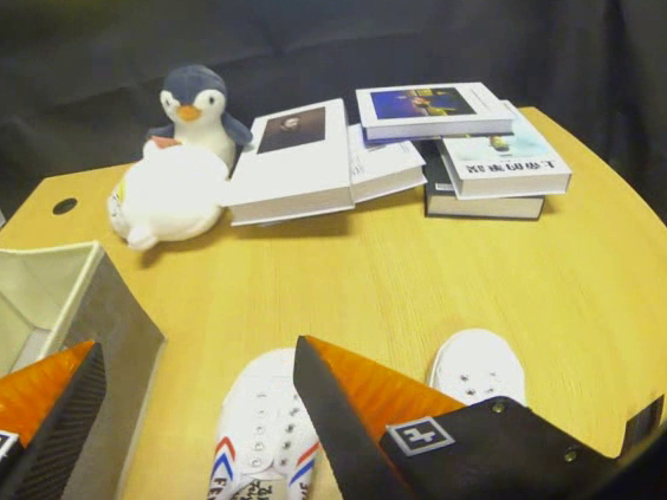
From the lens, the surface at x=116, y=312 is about 0.30 m away.
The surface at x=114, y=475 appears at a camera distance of 0.26 m.
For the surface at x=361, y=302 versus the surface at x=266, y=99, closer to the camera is the surface at x=361, y=302.
